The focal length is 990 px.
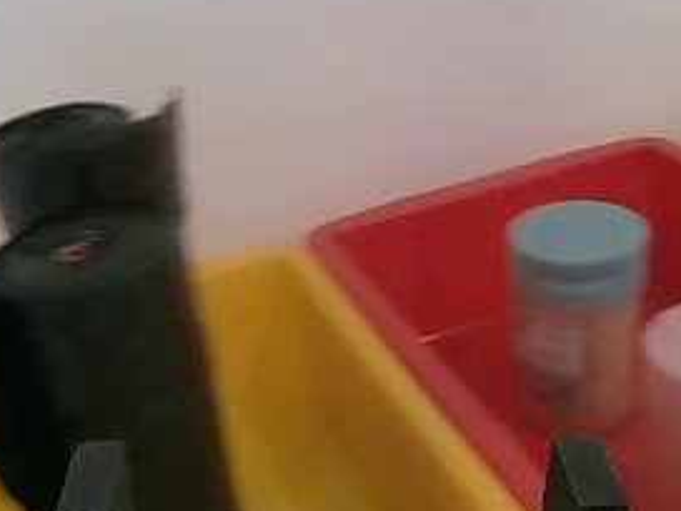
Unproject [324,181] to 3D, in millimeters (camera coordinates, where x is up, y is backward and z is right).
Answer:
(36, -500, -8)

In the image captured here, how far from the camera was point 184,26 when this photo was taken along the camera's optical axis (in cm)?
44.5

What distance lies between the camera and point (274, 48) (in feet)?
1.527

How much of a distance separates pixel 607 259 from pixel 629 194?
0.445ft

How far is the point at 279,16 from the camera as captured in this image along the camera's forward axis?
1.510ft

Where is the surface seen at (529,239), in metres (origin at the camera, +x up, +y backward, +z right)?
(0.006, -0.396, 0.075)

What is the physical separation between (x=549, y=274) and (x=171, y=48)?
0.636ft

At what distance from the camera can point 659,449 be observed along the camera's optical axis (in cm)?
35.3

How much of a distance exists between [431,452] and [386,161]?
0.227m

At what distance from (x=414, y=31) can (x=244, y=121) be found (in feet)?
0.308

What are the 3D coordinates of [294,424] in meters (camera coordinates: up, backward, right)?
(-0.076, -0.437, -0.021)

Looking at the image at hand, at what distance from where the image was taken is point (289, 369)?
0.439m

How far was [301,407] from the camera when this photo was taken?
17.37 inches

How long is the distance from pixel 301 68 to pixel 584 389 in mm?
197

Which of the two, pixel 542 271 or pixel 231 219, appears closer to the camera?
pixel 542 271

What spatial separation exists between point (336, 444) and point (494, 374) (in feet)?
0.304

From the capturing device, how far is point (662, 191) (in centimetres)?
49.2

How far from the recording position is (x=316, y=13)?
467 millimetres

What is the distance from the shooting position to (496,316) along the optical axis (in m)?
0.505
